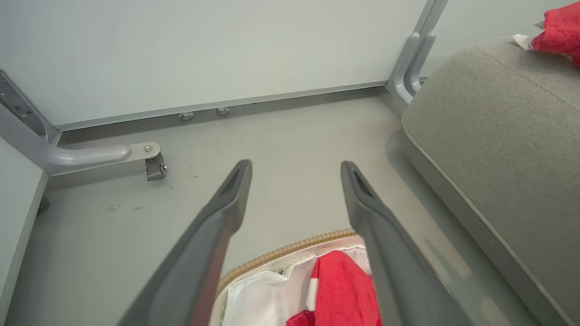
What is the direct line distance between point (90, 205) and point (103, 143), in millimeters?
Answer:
Measured point to point, point (90, 205) and point (103, 143) are 181 mm apart.
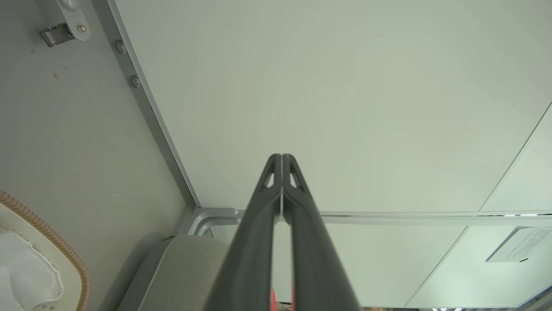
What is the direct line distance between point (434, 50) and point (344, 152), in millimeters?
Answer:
Measured point to point, point (434, 50) and point (344, 152) are 343 mm apart.
